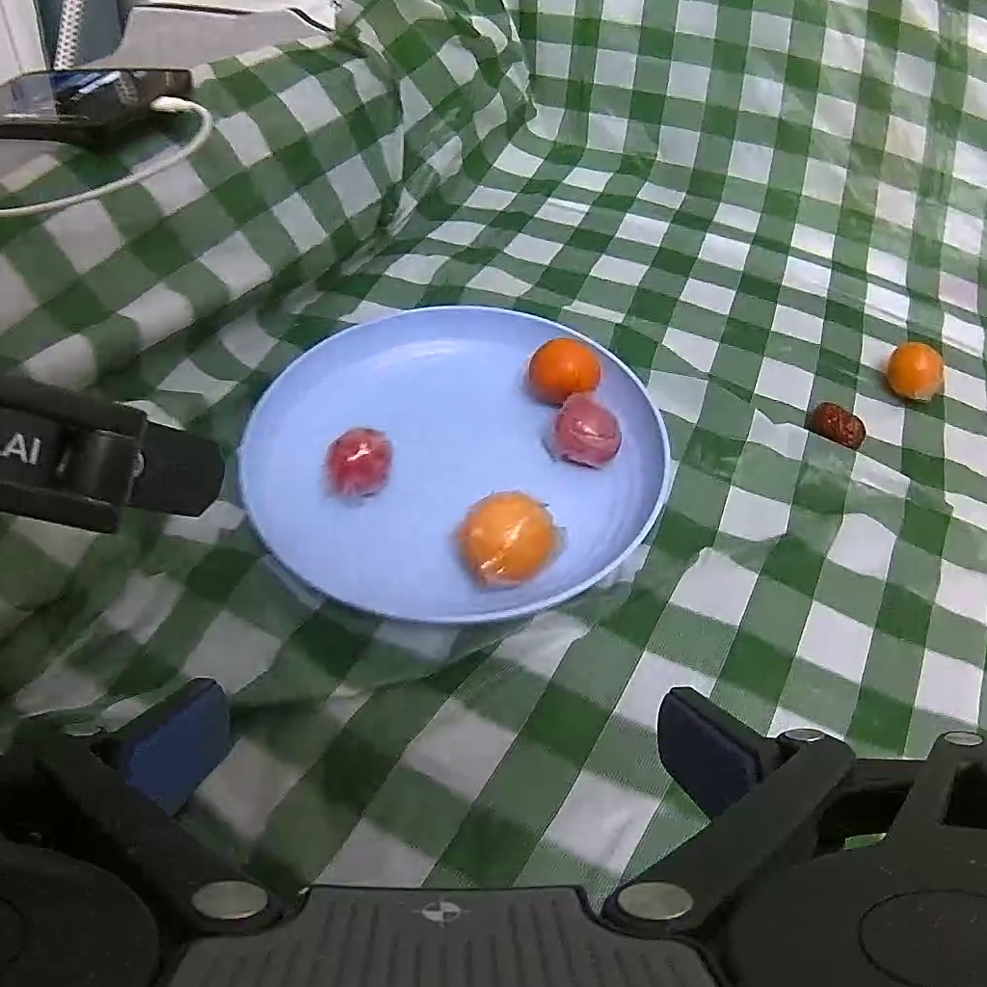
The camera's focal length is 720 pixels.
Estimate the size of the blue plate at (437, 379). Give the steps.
Actual size ~ 19.7 cm
Edges: (238, 465), (669, 465)
Size in the image = 669 - 238 = 431 px
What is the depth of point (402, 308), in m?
0.429
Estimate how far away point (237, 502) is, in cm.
32.9
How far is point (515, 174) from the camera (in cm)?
53.4
